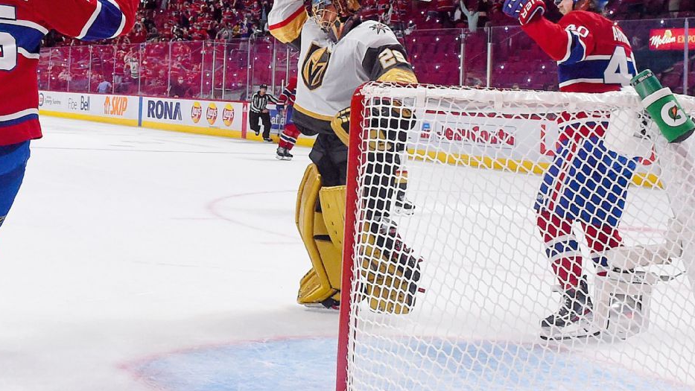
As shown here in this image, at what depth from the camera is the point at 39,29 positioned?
219 centimetres

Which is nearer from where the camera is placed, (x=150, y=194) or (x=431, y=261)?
(x=431, y=261)

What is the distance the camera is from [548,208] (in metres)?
2.19

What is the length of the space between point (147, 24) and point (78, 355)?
58.7 ft

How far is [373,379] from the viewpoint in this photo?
2.18 meters

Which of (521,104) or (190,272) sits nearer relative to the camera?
(521,104)

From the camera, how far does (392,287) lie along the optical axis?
2.45 meters

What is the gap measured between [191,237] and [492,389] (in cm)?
255

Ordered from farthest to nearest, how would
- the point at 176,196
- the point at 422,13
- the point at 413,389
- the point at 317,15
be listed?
the point at 422,13 → the point at 176,196 → the point at 317,15 → the point at 413,389

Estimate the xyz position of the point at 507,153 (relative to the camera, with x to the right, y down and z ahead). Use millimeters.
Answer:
(309, -81, 1831)

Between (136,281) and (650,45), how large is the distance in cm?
563

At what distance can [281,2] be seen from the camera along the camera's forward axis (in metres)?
3.42

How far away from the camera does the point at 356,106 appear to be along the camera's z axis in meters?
1.78

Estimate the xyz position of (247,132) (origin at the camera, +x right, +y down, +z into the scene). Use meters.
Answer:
(-1.33, -0.84, 12.38)

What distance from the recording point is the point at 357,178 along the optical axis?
1797 mm

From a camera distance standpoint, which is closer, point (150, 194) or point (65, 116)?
point (150, 194)

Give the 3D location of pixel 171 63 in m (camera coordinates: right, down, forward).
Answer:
(-2.58, -1.94, 13.61)

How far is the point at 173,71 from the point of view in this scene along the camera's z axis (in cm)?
1367

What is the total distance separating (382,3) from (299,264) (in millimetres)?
10185

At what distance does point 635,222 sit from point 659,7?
834 centimetres

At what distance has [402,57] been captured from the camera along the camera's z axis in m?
2.95

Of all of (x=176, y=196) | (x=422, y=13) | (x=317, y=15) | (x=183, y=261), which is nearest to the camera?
(x=317, y=15)

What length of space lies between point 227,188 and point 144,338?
13.1ft
